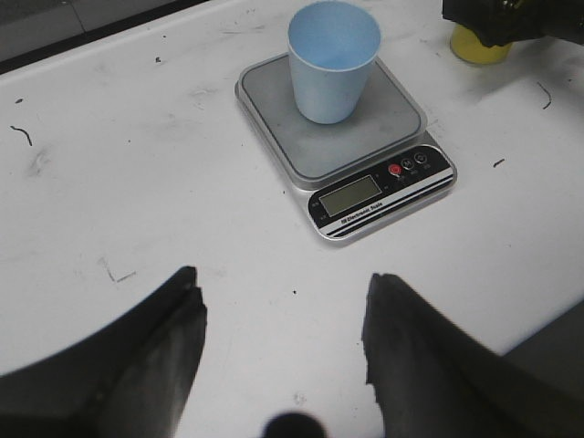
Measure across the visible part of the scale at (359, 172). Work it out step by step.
True span ~ 14.4 cm
Edges: (281, 168), (408, 96)
Span in the image = sqrt((408 - 281)**2 + (168 - 96)**2) = 146 px
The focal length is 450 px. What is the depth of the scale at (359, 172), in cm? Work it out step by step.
Distance = focal length * true span / span in the image = 450 * 14.4 / 146 = 44.4 cm
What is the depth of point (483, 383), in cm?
7.1
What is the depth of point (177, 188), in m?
0.423
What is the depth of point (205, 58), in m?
0.500
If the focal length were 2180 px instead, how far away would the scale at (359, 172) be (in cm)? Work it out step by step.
Distance = focal length * true span / span in the image = 2180 * 14.4 / 146 = 215.0 cm
